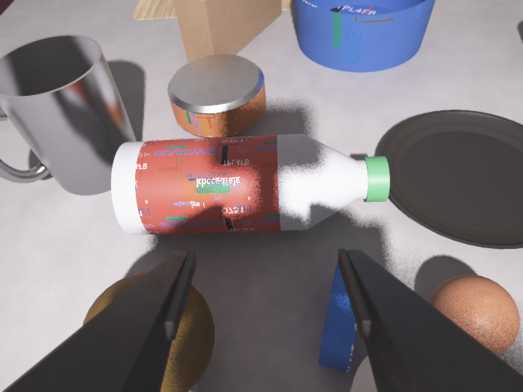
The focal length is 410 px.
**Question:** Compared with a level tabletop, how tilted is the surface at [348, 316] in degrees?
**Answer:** 0

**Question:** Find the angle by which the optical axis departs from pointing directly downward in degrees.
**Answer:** 40

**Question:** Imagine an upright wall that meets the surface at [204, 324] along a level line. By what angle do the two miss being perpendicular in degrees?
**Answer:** 69

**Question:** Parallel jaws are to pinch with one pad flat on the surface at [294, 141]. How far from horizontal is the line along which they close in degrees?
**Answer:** 79

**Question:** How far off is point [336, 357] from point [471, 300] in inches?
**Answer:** 2.9

